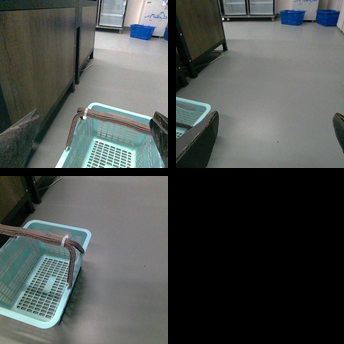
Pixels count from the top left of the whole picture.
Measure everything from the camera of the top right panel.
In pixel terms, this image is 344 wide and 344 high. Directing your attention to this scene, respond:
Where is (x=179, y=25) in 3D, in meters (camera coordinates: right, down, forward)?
(-0.574, -0.421, 1.006)

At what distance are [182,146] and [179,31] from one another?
1.158 metres

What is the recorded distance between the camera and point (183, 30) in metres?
1.053

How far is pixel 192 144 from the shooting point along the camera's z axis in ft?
0.228

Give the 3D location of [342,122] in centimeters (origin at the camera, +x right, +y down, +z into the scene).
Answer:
(5.3, 2.5, 8.7)

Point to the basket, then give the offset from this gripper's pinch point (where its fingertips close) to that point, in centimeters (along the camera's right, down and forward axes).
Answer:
(177,112), offset (-42.0, 11.5, 59.1)

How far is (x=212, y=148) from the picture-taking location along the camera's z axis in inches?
3.53

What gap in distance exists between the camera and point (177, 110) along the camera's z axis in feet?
2.244

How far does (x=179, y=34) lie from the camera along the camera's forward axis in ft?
3.316

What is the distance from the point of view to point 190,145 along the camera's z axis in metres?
0.068

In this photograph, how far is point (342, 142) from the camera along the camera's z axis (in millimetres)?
87

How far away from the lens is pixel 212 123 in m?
0.088
